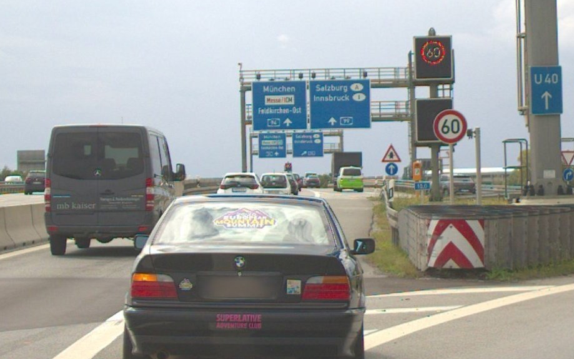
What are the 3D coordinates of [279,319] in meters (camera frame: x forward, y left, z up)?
(13.92, 0.05, -0.90)

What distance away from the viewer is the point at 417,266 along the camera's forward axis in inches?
1240

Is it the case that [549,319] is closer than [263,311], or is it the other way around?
[263,311]

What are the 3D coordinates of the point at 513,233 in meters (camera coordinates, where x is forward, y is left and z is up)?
(30.06, -3.18, -0.75)

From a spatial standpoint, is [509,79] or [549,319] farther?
[509,79]

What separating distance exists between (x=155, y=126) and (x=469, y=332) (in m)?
16.6

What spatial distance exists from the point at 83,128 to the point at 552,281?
9.94 meters

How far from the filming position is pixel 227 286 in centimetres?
1395

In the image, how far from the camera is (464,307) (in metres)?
24.1

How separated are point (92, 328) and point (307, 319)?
21.9 ft

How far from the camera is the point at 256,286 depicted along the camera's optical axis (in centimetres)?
1395

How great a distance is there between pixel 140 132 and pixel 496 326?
52.4 ft

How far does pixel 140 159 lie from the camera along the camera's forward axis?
120ft

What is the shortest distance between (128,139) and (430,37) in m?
42.6

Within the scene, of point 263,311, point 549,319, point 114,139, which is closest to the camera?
point 263,311

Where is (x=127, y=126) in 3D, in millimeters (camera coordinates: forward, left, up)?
(36476, 2713, 906)

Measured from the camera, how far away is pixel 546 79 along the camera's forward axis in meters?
41.4

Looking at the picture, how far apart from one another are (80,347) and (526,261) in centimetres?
1354

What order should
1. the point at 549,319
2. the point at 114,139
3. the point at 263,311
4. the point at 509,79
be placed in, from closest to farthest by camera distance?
the point at 263,311
the point at 549,319
the point at 114,139
the point at 509,79

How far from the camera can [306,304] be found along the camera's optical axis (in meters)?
14.0

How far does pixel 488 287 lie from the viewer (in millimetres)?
27717

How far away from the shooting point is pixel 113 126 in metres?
36.5
